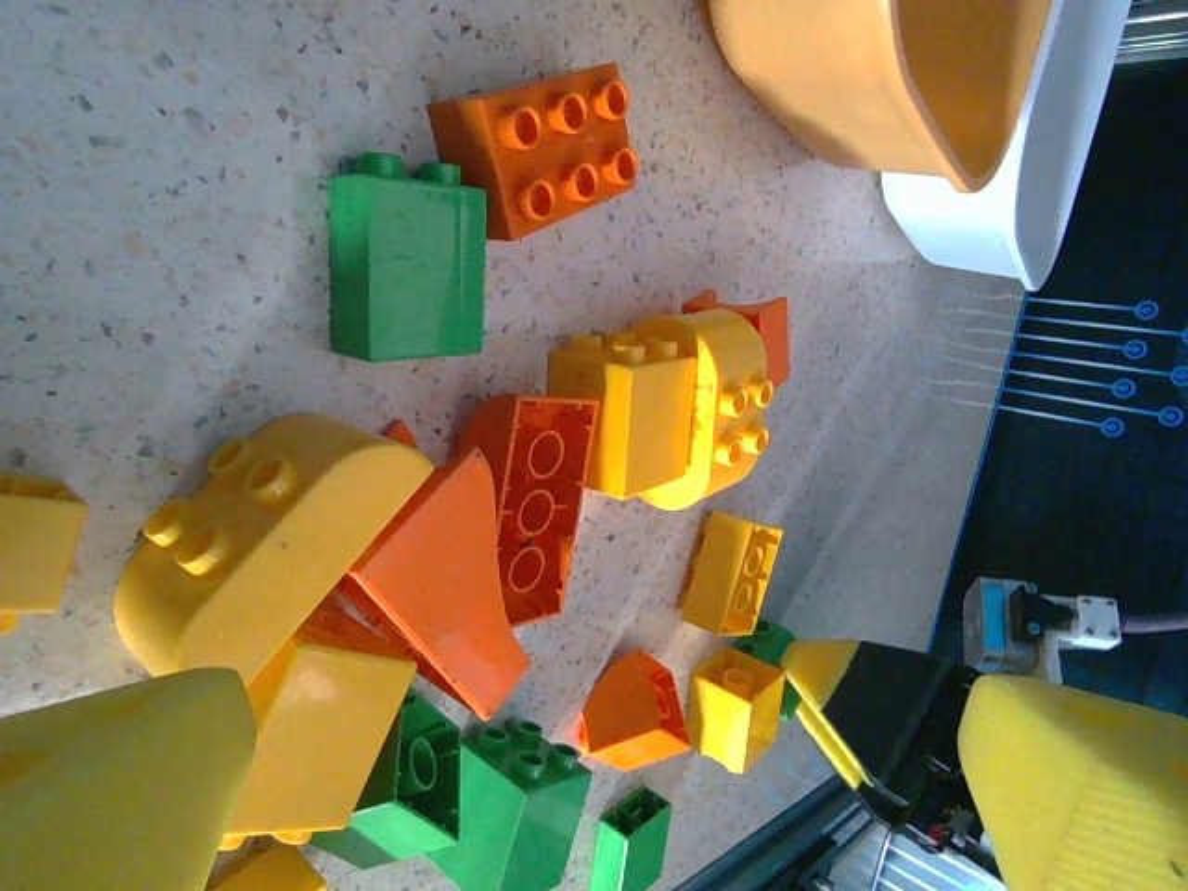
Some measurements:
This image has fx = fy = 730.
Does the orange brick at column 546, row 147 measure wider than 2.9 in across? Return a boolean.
False
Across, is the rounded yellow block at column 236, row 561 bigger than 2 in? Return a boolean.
False
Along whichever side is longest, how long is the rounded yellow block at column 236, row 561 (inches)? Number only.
2.2
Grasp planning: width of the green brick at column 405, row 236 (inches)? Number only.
1.3
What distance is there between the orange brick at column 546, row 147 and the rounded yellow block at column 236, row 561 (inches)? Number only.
4.5
